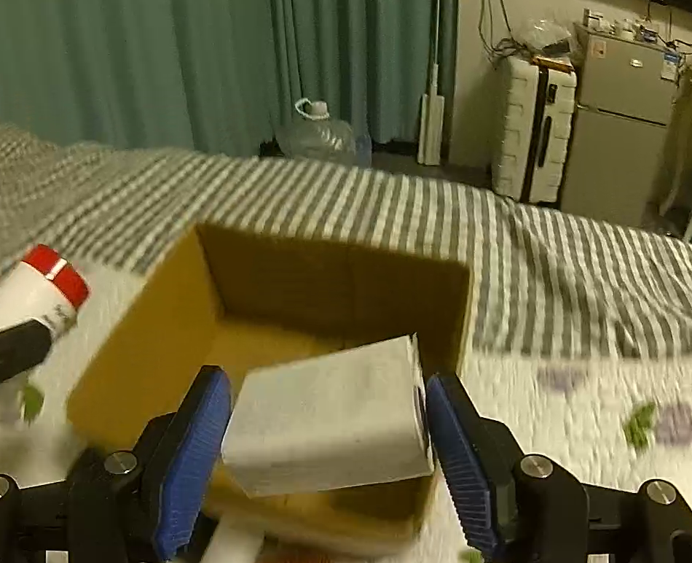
Now determine: the spot at pixel x=639, y=478 or the spot at pixel x=246, y=200, which is farther from the camera?
the spot at pixel x=246, y=200

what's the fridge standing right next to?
a white suitcase

From the camera, how far is the spot near x=330, y=420, in centimetres? Roughly is fine.
around 10 cm

How far away from the viewer does the flowered quilt near x=682, y=426 sit, in centimetres? Roughly is fine.
around 28 cm

Using depth, how far is the flowered quilt near x=682, y=426 from the spot at pixel x=246, y=200, in centimetres? Roughly is fine.
around 53 cm

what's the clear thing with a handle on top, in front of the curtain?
It's a large plastic water bottle.

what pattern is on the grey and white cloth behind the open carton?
stripes with a checked look

